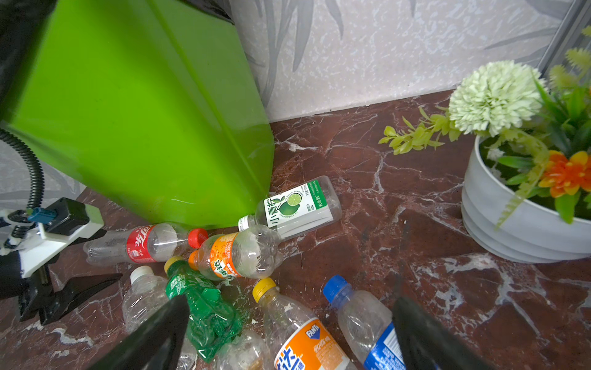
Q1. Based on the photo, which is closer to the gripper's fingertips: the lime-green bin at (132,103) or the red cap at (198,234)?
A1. the lime-green bin

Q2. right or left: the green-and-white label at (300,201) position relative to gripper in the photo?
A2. right

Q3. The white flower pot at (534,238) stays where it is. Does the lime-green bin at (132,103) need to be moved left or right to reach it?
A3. right

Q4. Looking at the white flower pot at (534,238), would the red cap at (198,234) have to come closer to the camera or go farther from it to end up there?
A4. closer

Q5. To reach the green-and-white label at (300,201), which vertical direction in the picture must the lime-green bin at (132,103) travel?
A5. down

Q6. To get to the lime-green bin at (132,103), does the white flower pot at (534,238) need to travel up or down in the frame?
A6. up

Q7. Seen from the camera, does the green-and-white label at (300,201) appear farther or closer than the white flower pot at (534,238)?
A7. farther

